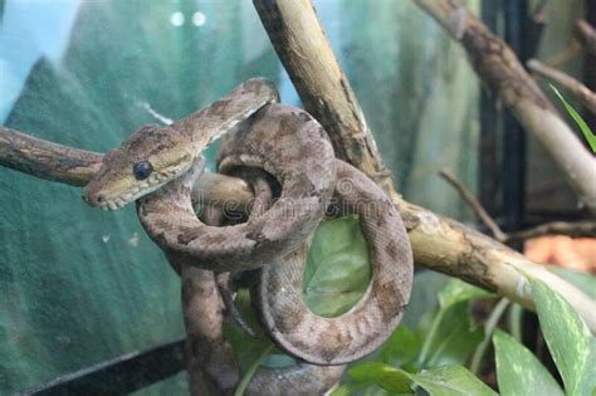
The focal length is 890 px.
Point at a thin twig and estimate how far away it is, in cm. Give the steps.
Location: (474, 204)
Edge pixels: (443, 169), (504, 240)
Size in the image = sqrt((504 - 443)^2 + (240 - 169)^2) = 94 px
Physical size: about 6.0 cm
Depth = focal length * physical size / size in the image = 890 * 6.0 / 94 = 56.8 cm
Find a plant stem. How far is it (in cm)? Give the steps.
Location: (488, 333)
Edge pixels: (472, 371), (504, 298)
Size in the image = sqrt((504 - 472)^2 + (371 - 298)^2) = 80 px
Physical size: about 4.5 cm
Depth = focal length * physical size / size in the image = 890 * 4.5 / 80 = 50.1 cm
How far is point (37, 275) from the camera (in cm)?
40.1
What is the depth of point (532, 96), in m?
0.540
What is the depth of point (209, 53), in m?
0.466
